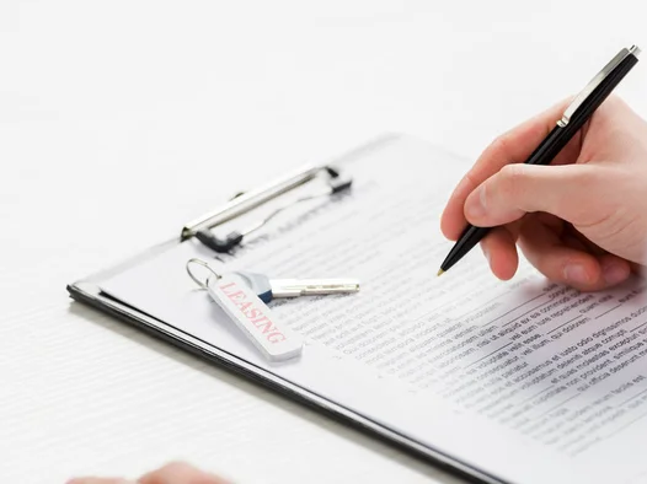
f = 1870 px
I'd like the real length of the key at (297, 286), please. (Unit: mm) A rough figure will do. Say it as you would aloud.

forty-eight millimetres

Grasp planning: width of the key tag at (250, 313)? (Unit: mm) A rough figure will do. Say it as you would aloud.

fifteen millimetres

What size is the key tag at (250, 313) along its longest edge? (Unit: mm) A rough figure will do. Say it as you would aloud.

sixty-one millimetres

